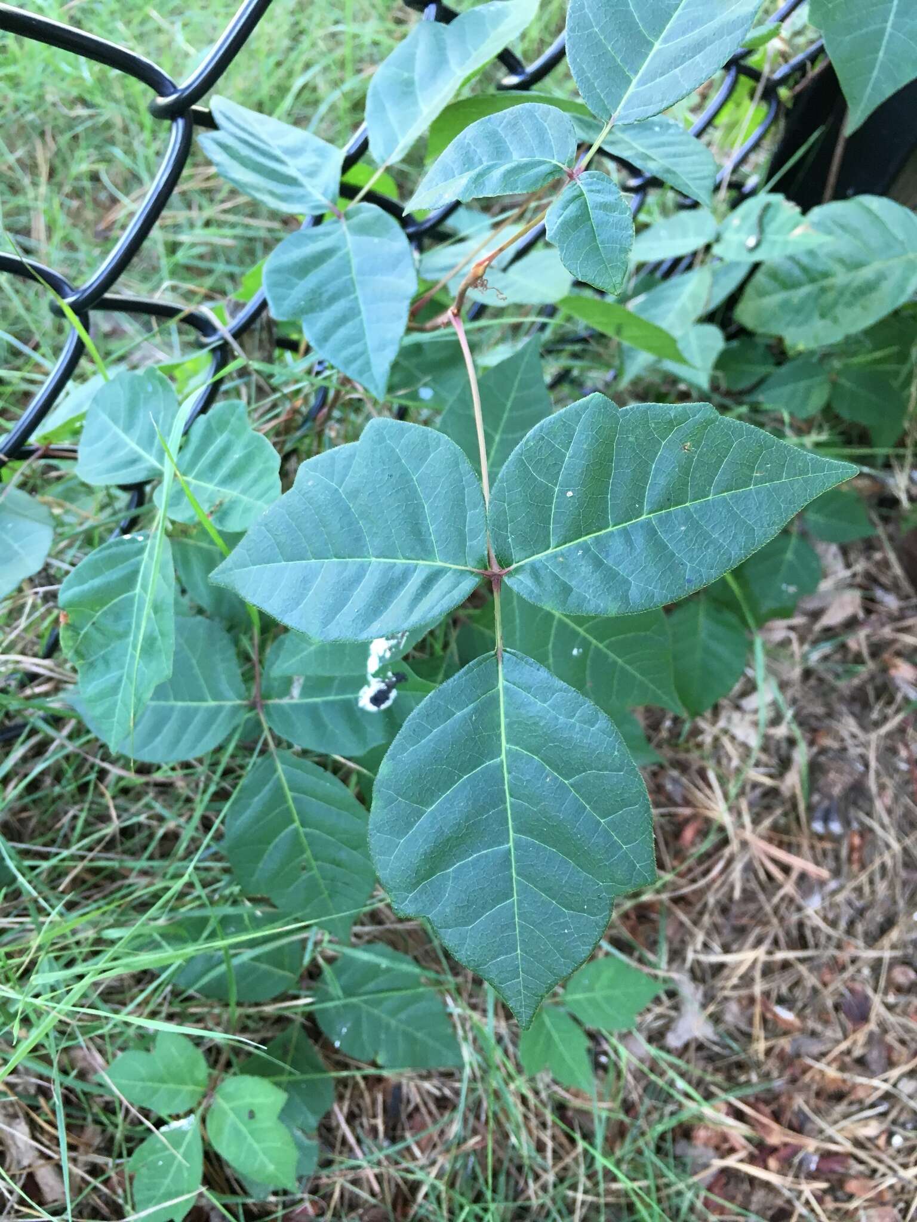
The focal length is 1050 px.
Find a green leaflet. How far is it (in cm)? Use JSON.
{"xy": [513, 823], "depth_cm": 23.1}
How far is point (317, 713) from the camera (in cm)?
30.3
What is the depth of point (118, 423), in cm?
29.4
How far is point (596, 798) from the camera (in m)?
0.227
